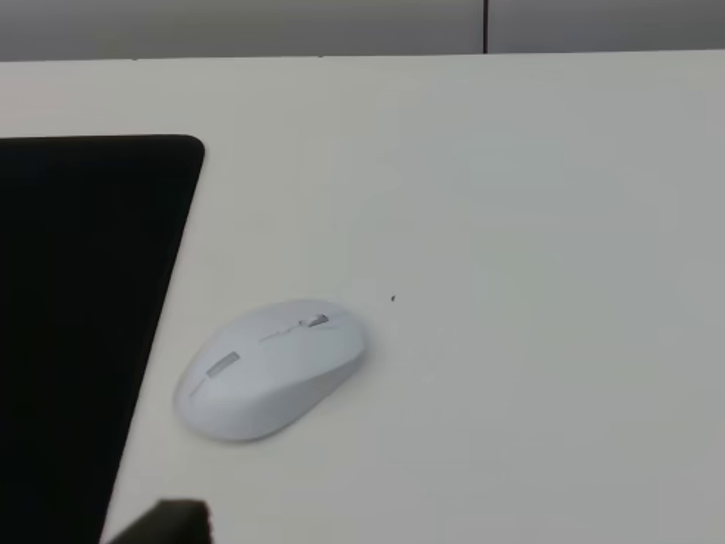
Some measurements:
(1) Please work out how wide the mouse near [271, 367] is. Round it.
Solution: 6 centimetres
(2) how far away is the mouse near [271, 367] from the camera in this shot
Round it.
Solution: 45 centimetres
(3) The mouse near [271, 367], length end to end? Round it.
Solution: 10 centimetres
